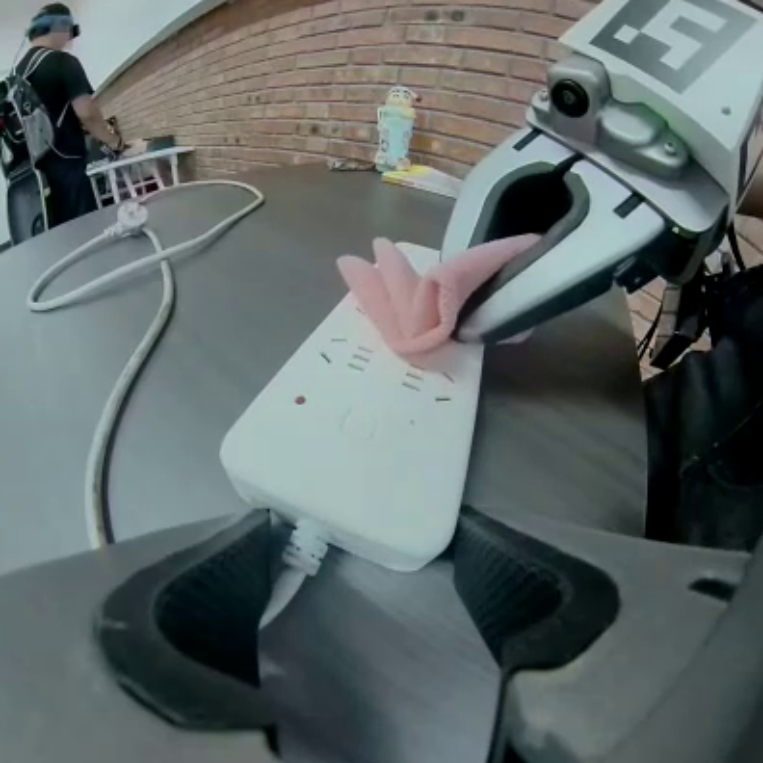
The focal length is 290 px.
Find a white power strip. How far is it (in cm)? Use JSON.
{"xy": [355, 444], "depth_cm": 10.0}
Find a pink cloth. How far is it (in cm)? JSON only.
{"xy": [403, 297], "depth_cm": 14.2}
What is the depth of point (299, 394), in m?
0.113
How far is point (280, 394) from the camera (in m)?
0.112
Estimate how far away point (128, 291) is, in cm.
20.8
